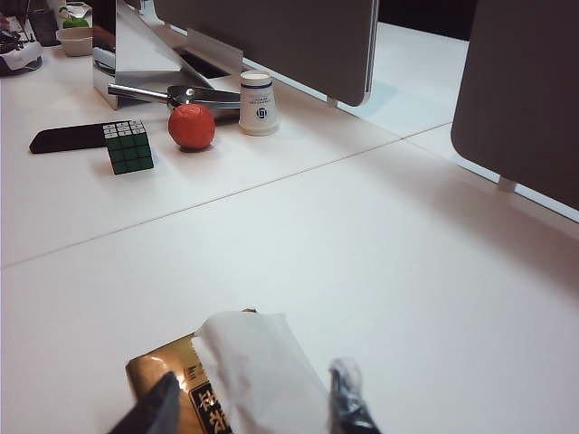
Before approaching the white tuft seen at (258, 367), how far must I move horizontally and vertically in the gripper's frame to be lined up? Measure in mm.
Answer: 17 mm left; 137 mm down.
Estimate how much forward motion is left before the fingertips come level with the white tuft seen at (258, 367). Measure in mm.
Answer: 110 mm.
